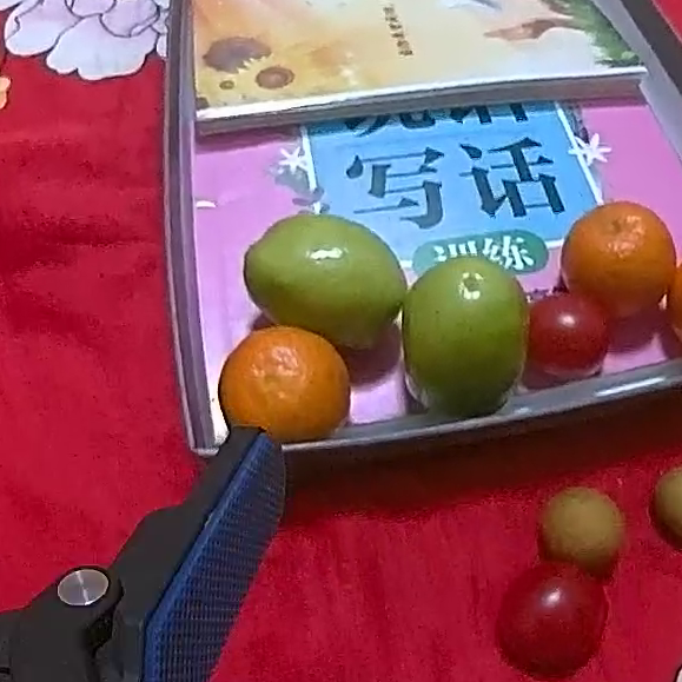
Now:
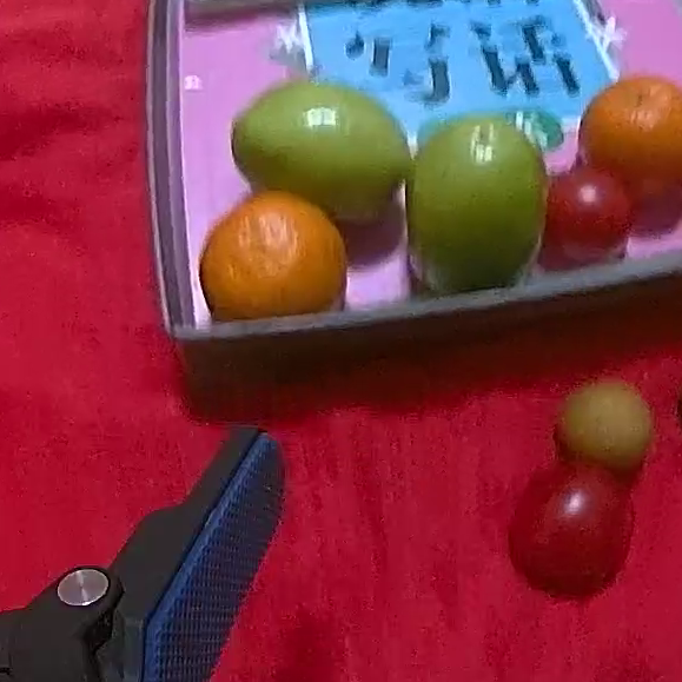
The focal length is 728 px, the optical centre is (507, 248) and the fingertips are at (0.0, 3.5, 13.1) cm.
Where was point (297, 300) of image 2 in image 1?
[306, 424]
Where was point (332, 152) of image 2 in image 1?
[336, 286]
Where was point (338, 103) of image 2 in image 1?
[341, 241]
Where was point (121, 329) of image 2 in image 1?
[146, 440]
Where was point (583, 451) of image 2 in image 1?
[562, 552]
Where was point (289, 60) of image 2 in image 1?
[293, 182]
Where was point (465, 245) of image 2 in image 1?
[456, 374]
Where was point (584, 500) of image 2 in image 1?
[563, 594]
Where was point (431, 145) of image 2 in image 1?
[425, 283]
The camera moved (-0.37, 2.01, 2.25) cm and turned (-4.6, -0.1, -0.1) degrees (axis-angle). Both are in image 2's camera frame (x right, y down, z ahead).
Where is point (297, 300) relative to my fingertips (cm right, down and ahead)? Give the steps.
In image 1: (306, 424)
Lens distortion: too large to triangulate
Depth by eye ≈ 17.0 cm
Right of the camera ≈ -5.1 cm
Down from the camera ≈ 1.3 cm
Offset = (right, down, depth) − fingertips = (-5.1, 1.3, 17.0) − (0.0, 3.5, 13.1) = (-5.1, -2.2, 3.9) cm
Is that point where the fingertips would close? no
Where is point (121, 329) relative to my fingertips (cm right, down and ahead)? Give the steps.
In image 1: (146, 440)
Lens distortion: too large to triangulate
Depth by eye ≈ 18.5 cm
Right of the camera ≈ -10.9 cm
Down from the camera ≈ 2.3 cm
Offset = (right, down, depth) − fingertips = (-10.9, 2.3, 18.5) − (0.0, 3.5, 13.1) = (-10.9, -1.2, 5.4) cm
Is that point where the fingertips would close? no
